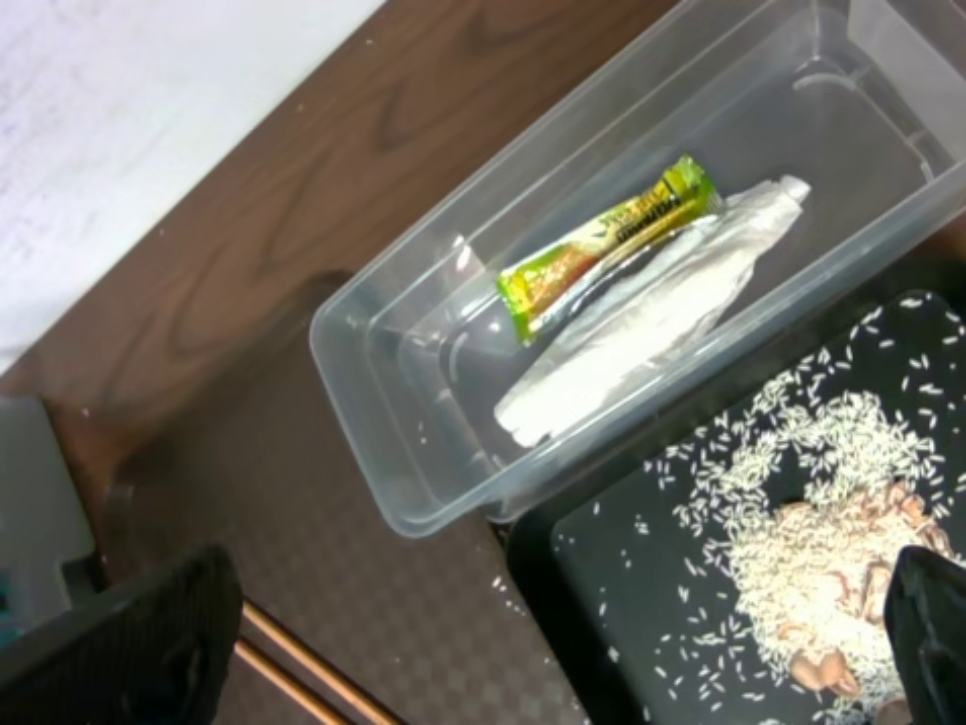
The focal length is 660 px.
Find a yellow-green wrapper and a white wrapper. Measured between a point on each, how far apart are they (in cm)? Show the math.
Yellow-green wrapper: pixel (541, 284), depth ≈ 37.8 cm
White wrapper: pixel (663, 306), depth ≈ 34.8 cm
Offset in the image plane ≈ 6.7 cm
Depth offset = 37.8 - 34.8 = 3.0 cm
Total distance = sqrt(offset in the image plane^2 + depth offset^2) = sqrt(6.7^2 + 3.0^2) = 7.3 cm
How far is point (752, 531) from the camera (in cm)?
34.0
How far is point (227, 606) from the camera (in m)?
0.09
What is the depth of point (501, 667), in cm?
38.6
